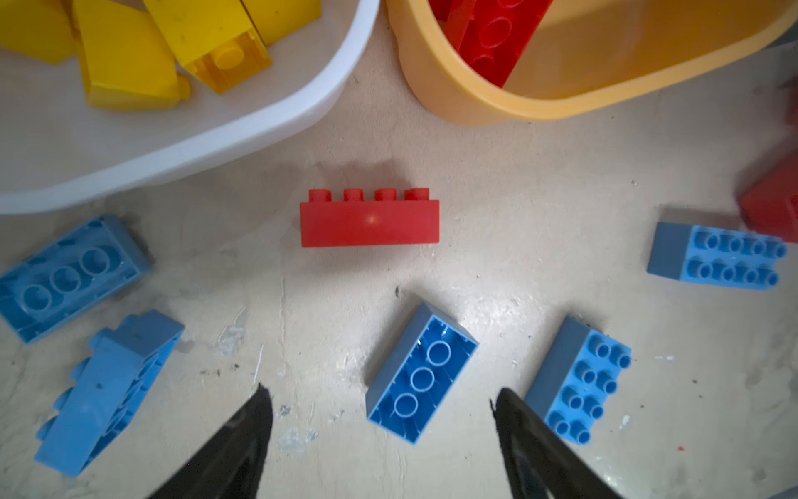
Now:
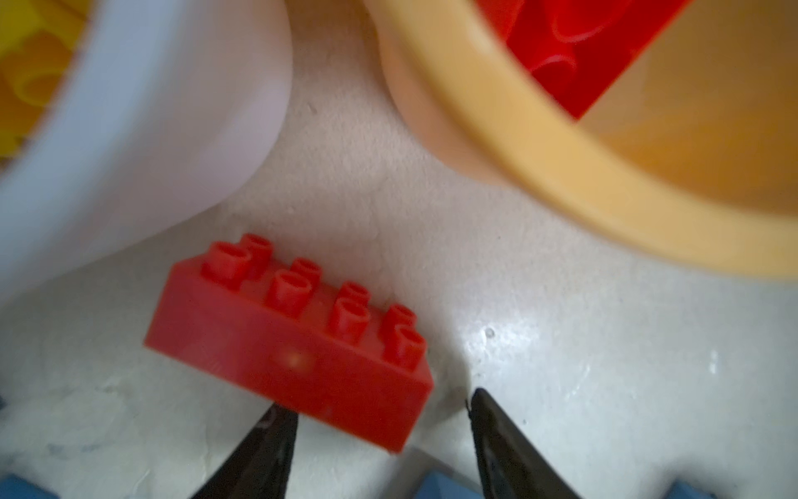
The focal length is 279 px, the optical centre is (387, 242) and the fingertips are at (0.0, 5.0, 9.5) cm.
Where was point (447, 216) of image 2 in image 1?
[432, 147]
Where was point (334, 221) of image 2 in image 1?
[367, 148]
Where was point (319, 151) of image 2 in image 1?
[359, 105]
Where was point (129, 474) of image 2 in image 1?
[232, 310]
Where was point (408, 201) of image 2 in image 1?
[409, 137]
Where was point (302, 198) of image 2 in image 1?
[348, 133]
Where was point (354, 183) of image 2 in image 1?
[379, 125]
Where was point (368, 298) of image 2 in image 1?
[394, 189]
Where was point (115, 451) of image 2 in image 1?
[224, 294]
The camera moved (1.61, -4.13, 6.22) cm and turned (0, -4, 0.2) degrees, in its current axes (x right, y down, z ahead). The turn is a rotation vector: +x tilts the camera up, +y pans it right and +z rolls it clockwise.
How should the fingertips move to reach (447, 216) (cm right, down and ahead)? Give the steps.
Same point in image 1: (432, 147)
Lens distortion: small, but non-square pixels can throw off triangulation
Depth ≈ 8.9 cm
Right of the camera = (x − centre x) × depth ÷ focal length = (447 − 387) × 8.9 ÷ 279 = 1.9 cm
Down from the camera = (y − centre y) × depth ÷ focal length = (216 − 242) × 8.9 ÷ 279 = -0.8 cm
Offset = (right, down, depth) − fingertips = (1.9, -0.8, 8.9) − (0.0, 5.0, 9.5) = (1.9, -5.8, -0.6) cm
If I closed now, would that point be between the fingertips? no
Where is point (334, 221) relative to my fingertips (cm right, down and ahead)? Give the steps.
Same point in image 1: (367, 148)
Lens distortion: small, but non-square pixels can throw off triangulation
Depth ≈ 8.8 cm
Right of the camera = (x − centre x) × depth ÷ focal length = (334 − 387) × 8.8 ÷ 279 = -1.7 cm
Down from the camera = (y − centre y) × depth ÷ focal length = (221 − 242) × 8.8 ÷ 279 = -0.7 cm
Offset = (right, down, depth) − fingertips = (-1.7, -0.7, 8.8) − (0.0, 5.0, 9.5) = (-1.7, -5.7, -0.7) cm
If I closed now, would that point be between the fingertips? no
